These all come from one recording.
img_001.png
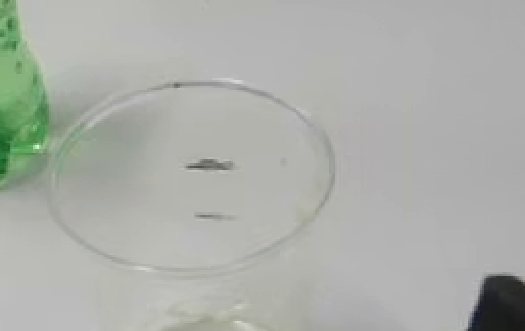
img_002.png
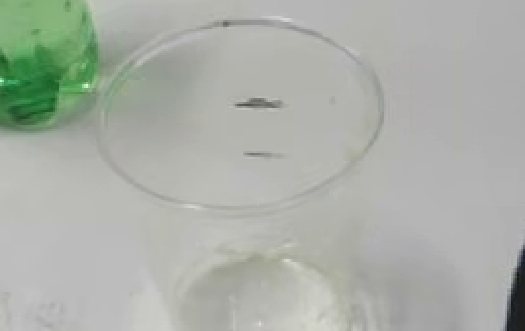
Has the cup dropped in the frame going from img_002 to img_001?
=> Yes
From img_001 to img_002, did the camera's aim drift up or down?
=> Down
